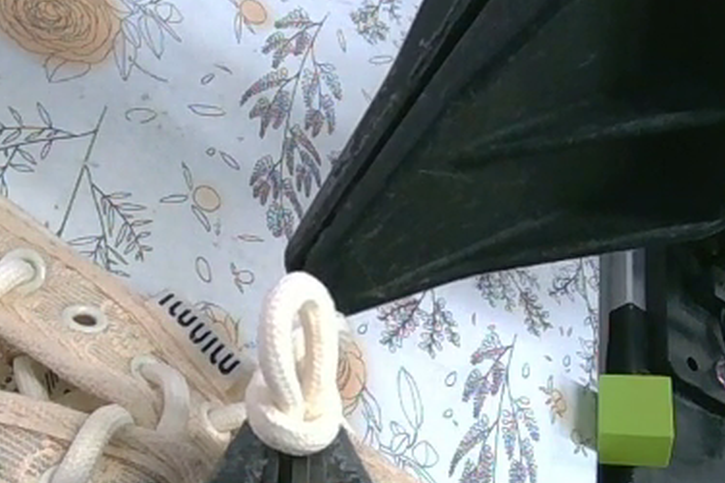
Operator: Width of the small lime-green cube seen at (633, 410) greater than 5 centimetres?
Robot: Nope
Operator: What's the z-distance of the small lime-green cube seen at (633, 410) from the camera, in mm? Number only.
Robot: 300
